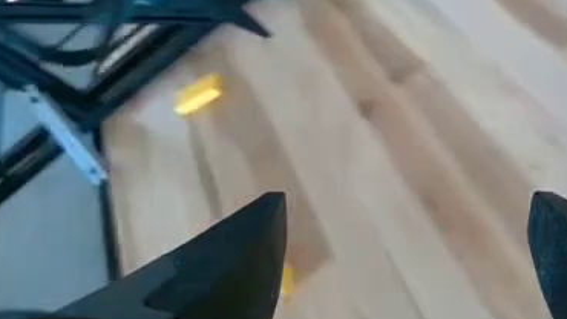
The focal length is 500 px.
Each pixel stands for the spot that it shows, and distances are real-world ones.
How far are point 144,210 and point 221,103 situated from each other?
15.6cm

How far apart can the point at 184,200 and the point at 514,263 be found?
37.1 cm

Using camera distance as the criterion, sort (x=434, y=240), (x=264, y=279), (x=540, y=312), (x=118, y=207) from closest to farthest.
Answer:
(x=264, y=279)
(x=540, y=312)
(x=434, y=240)
(x=118, y=207)

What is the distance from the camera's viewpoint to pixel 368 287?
0.414 meters

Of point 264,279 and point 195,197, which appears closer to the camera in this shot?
point 264,279

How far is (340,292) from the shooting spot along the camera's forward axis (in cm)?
42.6

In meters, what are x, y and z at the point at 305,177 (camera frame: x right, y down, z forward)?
(0.024, 0.017, 0.505)

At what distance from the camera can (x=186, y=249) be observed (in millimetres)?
83

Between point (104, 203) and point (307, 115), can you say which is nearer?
point (307, 115)

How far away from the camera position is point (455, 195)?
15.77 inches

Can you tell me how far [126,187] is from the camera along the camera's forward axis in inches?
26.24

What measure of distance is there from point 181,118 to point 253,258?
59.9 centimetres

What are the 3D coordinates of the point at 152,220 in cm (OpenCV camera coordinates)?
(-14.7, 6.9, 61.0)

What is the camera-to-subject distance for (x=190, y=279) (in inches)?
2.80

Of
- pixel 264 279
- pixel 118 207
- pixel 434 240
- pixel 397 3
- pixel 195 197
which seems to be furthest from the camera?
pixel 118 207

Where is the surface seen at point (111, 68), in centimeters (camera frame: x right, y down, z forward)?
(-25.3, -13.8, 78.5)

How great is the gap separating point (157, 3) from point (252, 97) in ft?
0.951

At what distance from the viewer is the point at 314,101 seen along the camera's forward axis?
543 mm

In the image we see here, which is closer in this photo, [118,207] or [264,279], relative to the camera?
[264,279]

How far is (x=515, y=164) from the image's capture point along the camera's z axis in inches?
15.00

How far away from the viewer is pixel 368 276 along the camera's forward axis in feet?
1.370

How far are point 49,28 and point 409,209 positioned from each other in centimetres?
50.1

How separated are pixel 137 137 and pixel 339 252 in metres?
0.373
